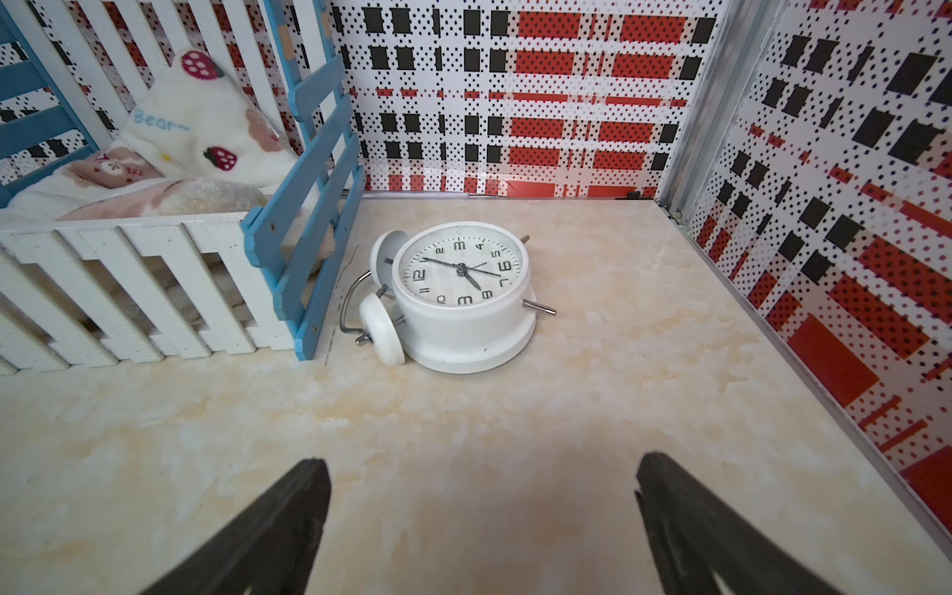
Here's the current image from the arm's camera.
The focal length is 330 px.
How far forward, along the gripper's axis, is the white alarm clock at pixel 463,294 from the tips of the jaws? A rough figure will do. 14 centimeters along the approach axis.
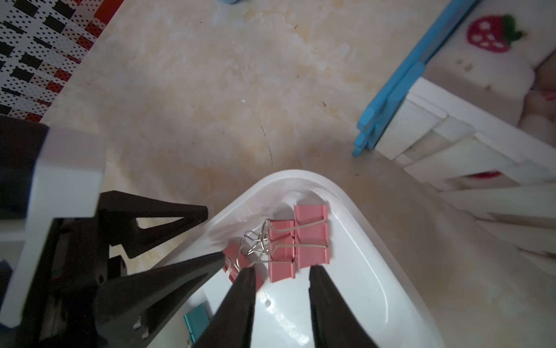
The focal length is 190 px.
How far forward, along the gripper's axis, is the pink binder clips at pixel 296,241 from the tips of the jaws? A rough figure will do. 7 centimeters along the approach axis.
